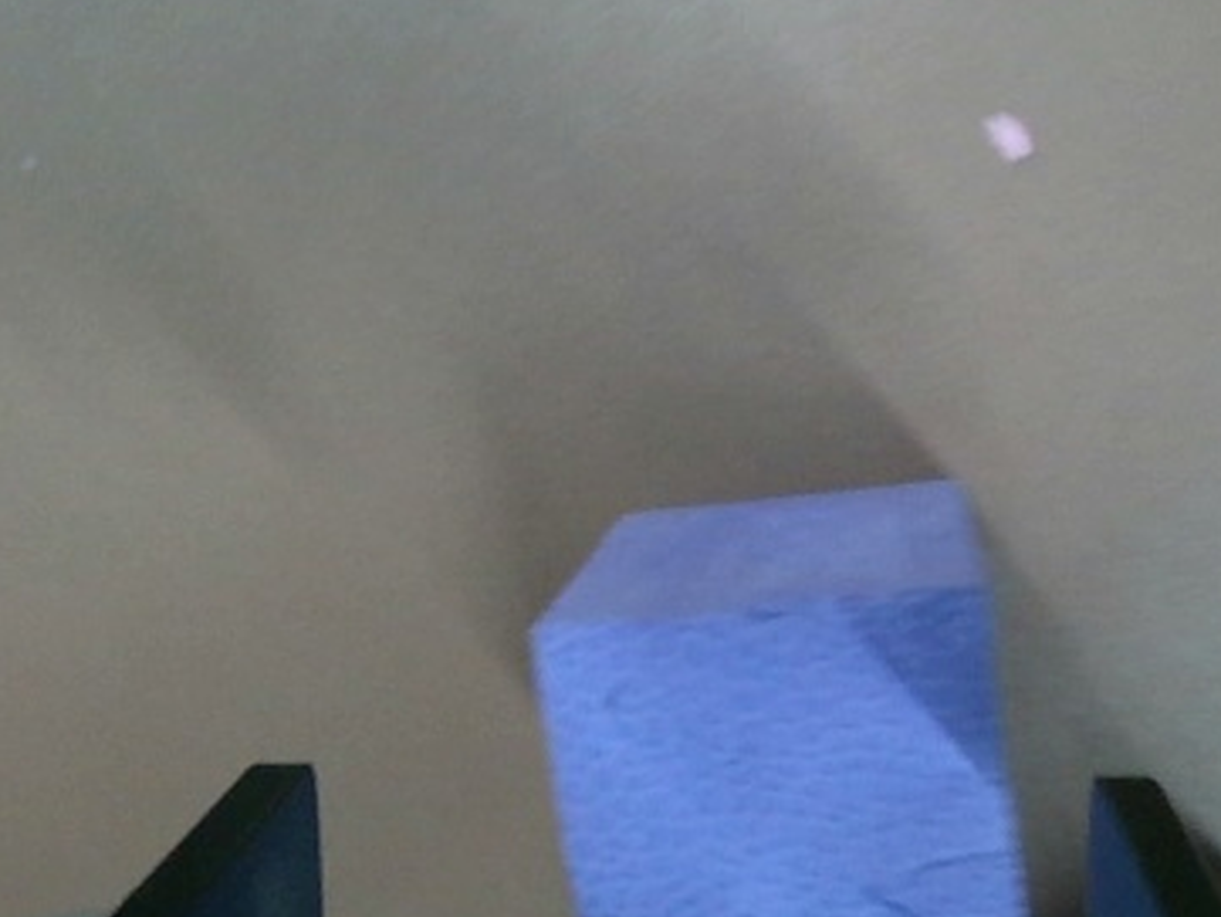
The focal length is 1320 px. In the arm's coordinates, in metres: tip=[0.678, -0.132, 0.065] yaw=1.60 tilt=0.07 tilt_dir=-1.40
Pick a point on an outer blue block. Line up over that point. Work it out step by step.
Outer blue block: pixel (766, 671)
Where the gripper would land: (712, 819)
Offset right in the image ≈ 0.008 m
Offset up in the image ≈ 0.021 m
Image right, in the arm's axes = (cos(yaw), sin(yaw)) = (cos(1.60), sin(1.60)) = (-0.029, 1.000)
Image up, in the arm's axes = (-sin(yaw), cos(yaw)) = (-1.000, -0.029)
Move = offset right × image right + offset up × image up = 0.008 × (-0.029, 1.000) + 0.021 × (-1.000, -0.029) = (-0.021, 0.007) m
Goal = tip + move = (0.678, -0.132) + (-0.021, 0.007) = (0.657, -0.125) m
Distance to move = √((-0.021)² + 0.007²) = 0.022 m
Lined up already (within 0.02 m)? 0.022 ≥ 0.02, so no
